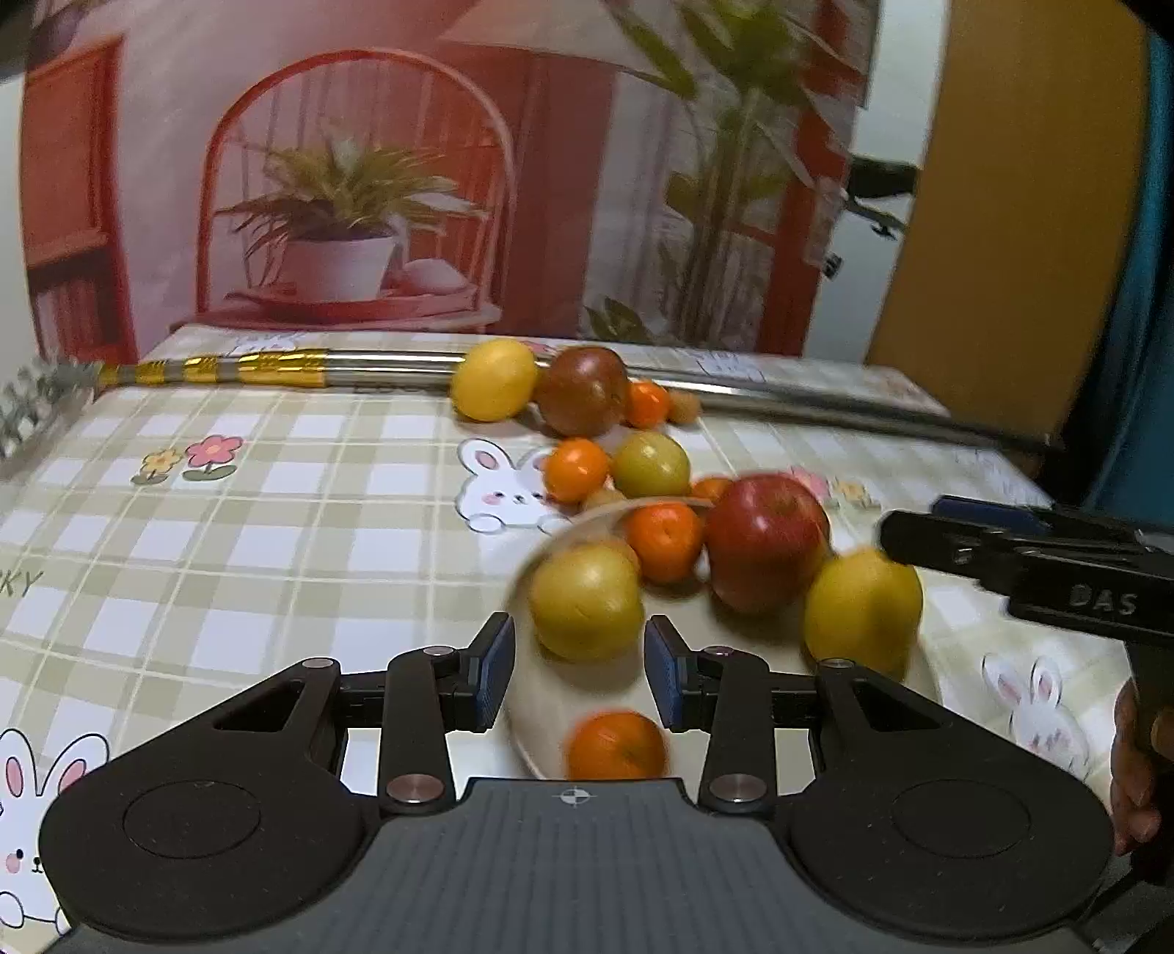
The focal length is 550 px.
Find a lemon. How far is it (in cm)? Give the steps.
Location: (495, 379)
Edge pixels: (478, 421), (510, 338)
Size in the image = sqrt((510 - 478)**2 + (421 - 338)**2) = 89 px
Real size ~ 6.0 cm
Depth = focal length * real size / size in the image = 550 * 6.0 / 89 = 37.1 cm
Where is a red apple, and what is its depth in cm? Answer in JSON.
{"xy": [768, 531], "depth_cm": 21.9}
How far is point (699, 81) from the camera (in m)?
0.55
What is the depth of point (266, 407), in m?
0.35
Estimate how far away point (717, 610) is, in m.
0.25
